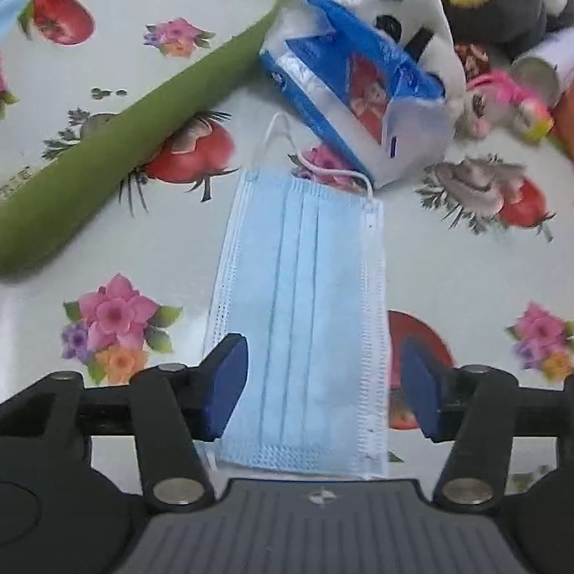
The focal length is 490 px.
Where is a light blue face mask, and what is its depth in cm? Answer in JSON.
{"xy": [302, 259], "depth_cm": 27.7}
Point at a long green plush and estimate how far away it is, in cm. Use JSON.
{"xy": [55, 203], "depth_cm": 22.5}
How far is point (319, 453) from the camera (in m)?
0.212
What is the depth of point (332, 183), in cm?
32.2
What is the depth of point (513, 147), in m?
0.414
